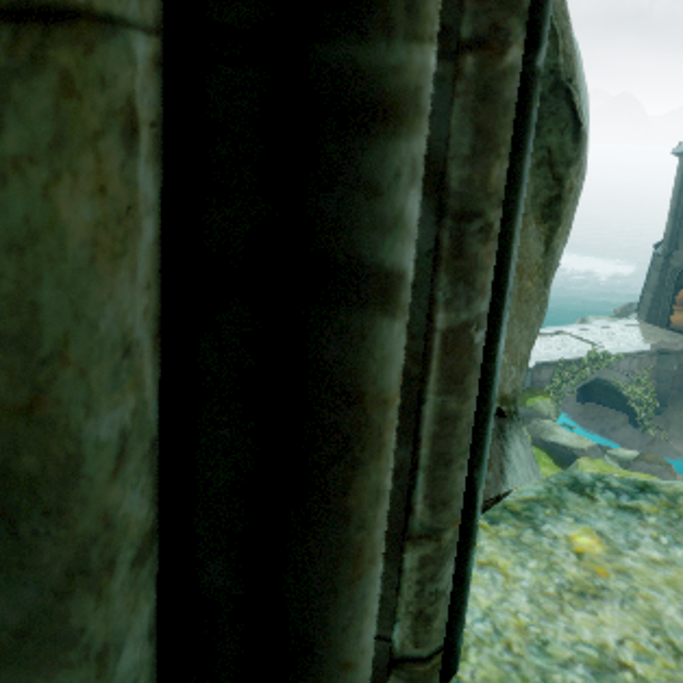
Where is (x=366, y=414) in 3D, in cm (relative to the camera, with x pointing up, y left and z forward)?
(-6, -2, 62)

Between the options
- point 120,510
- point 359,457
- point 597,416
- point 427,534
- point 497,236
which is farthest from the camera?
point 597,416

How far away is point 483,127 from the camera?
784 millimetres

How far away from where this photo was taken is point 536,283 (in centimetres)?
224

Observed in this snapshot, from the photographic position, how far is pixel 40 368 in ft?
1.53

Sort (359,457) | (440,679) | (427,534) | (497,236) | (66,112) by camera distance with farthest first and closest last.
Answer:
(440,679), (427,534), (497,236), (359,457), (66,112)

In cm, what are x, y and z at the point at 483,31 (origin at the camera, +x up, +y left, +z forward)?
(33, -15, 75)

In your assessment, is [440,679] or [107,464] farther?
[440,679]

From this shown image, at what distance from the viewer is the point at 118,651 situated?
610mm

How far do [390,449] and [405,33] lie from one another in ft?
1.16

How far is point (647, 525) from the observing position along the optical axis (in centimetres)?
149

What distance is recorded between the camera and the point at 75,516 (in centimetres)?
51

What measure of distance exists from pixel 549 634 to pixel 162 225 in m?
0.96

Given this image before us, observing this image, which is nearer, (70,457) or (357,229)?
(70,457)

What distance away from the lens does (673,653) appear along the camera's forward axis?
1.21m

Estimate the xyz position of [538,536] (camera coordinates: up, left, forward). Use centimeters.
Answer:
(-36, -36, 144)

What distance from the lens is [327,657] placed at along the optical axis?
0.69m

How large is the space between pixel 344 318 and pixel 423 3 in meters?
0.25

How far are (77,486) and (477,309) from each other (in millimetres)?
523

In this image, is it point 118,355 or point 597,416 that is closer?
point 118,355

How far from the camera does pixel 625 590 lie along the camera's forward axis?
1324 millimetres

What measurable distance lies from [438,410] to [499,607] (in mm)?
521

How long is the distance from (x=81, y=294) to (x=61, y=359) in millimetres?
49
